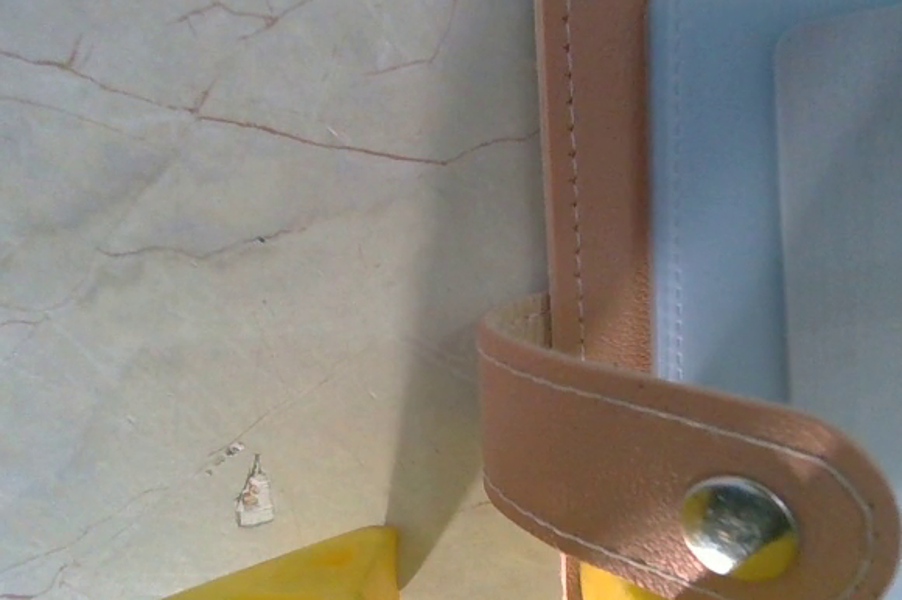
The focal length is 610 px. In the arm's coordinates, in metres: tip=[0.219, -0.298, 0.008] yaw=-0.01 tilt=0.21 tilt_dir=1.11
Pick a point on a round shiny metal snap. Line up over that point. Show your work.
Round shiny metal snap: at (741, 530)
Spot straight below the gripper: (494, 553)
Gap right in the picture ≈ 0.018 m
Gap up in the picture ≈ 0.027 m
Picture right, in the arm's axes = (cos(yaw), sin(yaw)) = (cos(-0.01), sin(-0.01)) = (1.000, -0.010)
Picture up, in the arm's axes = (-sin(yaw), cos(yaw)) = (0.010, 1.000)
Move = gap right · picture right + gap up · picture up = 0.018 · (1.000, -0.010) + 0.027 · (0.010, 1.000) = (0.018, 0.027) m
New position = tip + move = (0.219, -0.298) + (0.018, 0.027) = (0.237, -0.271) m
Length of the move = √(0.018² + 0.027²) = 0.032 m
Lined up already (within 0.02 m)? 0.032 ≥ 0.02, so no
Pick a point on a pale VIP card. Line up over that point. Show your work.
Pale VIP card: at (887, 90)
Spot straight below the gripper: (494, 553)
Gap right in the picture ≈ 0.043 m
Gap up in the picture ≈ 0.064 m
Picture right, in the arm's axes = (cos(yaw), sin(yaw)) = (cos(-0.01), sin(-0.01)) = (1.000, -0.010)
Picture up, in the arm's axes = (-sin(yaw), cos(yaw)) = (0.010, 1.000)
Move = gap right · picture right + gap up · picture up = 0.043 · (1.000, -0.010) + 0.064 · (0.010, 1.000) = (0.044, 0.064) m
New position = tip + move = (0.219, -0.298) + (0.044, 0.064) = (0.263, -0.234) m
Length of the move = √(0.044² + 0.064²) = 0.078 m
Lined up already (within 0.02 m)? 0.078 ≥ 0.02, so no
